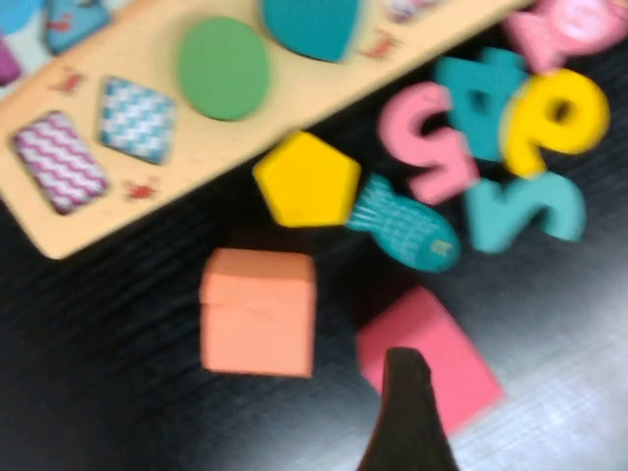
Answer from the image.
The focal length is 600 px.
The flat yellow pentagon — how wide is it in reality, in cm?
3.9

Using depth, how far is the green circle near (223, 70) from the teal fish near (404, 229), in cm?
9.0

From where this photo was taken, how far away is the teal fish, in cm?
23.1

